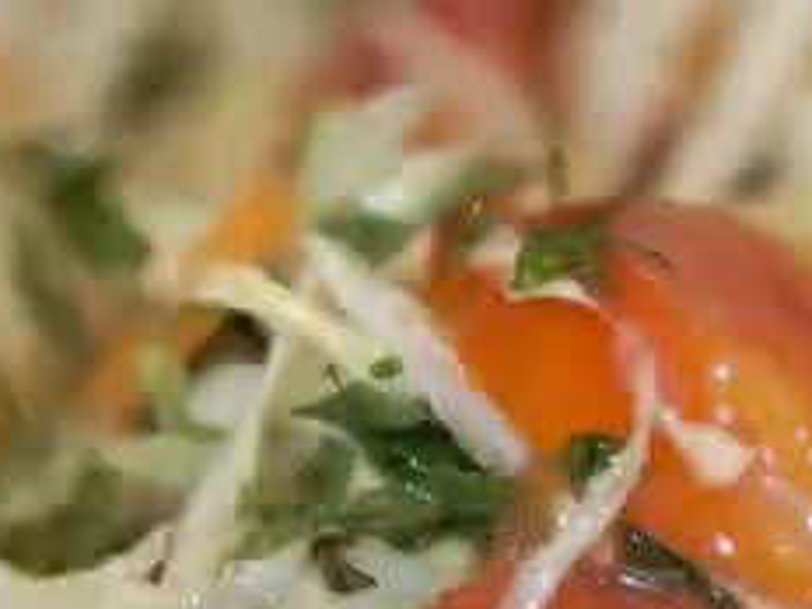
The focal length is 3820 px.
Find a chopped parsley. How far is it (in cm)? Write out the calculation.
Position in the image: (400, 488)
Edge pixels: (271, 484), (509, 484)
Apparent size = 509 - 271 = 238 px
Actual size ≈ 1.2 cm
Depth = focal length × actual size / apparent size = 3820 × 1.2 / 238 = 19.3 cm
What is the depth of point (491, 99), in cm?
23.3
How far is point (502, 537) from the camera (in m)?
0.195
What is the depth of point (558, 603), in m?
0.189
